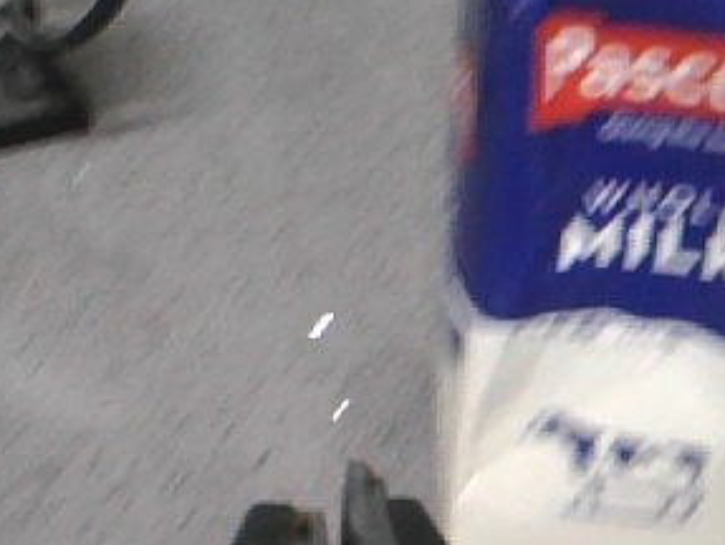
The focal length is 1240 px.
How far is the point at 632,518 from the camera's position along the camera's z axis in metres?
0.271

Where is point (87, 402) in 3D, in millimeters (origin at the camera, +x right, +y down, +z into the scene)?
(-91, 43, 405)

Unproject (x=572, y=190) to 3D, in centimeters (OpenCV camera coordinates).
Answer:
(3.8, -1.5, 22.8)

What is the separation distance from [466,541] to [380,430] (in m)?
0.110

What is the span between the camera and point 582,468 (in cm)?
26.6

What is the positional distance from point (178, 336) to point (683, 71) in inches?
10.07

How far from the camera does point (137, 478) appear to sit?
0.376 meters

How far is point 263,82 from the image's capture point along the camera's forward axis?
0.586 metres

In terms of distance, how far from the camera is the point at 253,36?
626 mm

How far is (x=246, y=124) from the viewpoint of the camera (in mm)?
553

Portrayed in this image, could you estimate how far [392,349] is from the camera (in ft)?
1.391

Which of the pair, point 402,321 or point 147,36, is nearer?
point 402,321

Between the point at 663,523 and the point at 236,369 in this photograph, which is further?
the point at 236,369

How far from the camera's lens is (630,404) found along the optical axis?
0.255 meters

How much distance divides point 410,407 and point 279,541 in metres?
0.295

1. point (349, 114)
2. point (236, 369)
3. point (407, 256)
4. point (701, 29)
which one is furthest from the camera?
point (349, 114)

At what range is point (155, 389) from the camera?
40.9cm

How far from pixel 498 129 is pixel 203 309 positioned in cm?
23.8

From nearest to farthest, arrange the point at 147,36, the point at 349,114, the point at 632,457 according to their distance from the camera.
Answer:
the point at 632,457
the point at 349,114
the point at 147,36

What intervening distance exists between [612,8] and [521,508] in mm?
118

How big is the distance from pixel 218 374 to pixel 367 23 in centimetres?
27.8

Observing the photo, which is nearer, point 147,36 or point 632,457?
point 632,457

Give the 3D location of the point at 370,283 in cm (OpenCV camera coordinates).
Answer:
(0.3, 0.4, 45.5)
